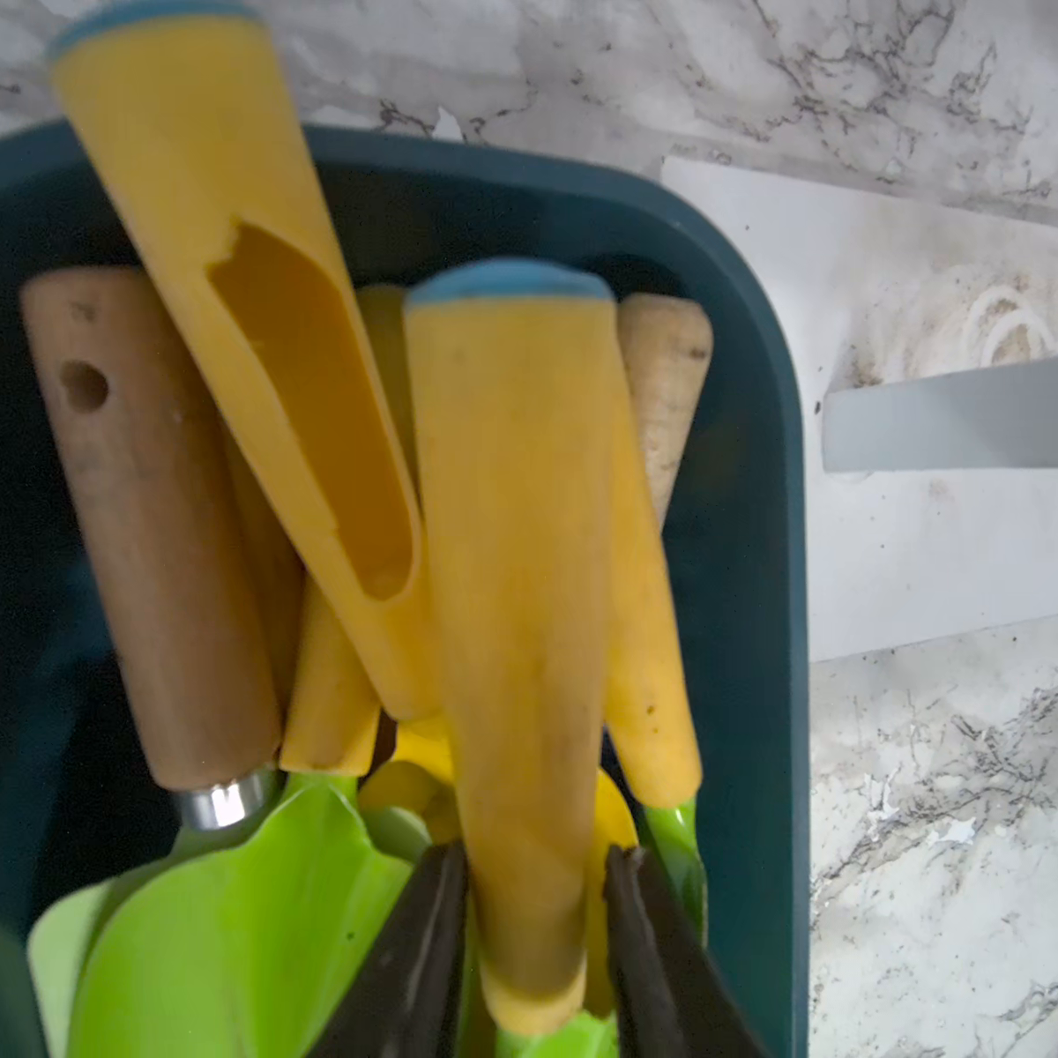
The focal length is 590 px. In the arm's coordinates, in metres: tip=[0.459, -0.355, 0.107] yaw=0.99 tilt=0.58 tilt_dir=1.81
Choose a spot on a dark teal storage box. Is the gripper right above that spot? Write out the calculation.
Dark teal storage box: pixel (5, 799)
Spot straight below the gripper: (533, 875)
Offset right in the image ≈ -0.080 m
Offset up in the image ≈ 0.010 m
Image right, in the arm's axes = (cos(yaw), sin(yaw)) = (cos(0.99), sin(0.99)) = (0.549, 0.836)
Image up, in the arm's axes = (-sin(yaw), cos(yaw)) = (-0.836, 0.549)
Move = offset right · image right + offset up · image up = -0.080 · (0.549, 0.836) + 0.010 · (-0.836, 0.549) = (-0.052, -0.061) m
New position = tip + move = (0.459, -0.355) + (-0.052, -0.061) = (0.407, -0.416) m
Length of the move = √((-0.052)² + (-0.061)²) = 0.080 m
Lined up (within 0.02 m)? 0.080 ≥ 0.02, so no
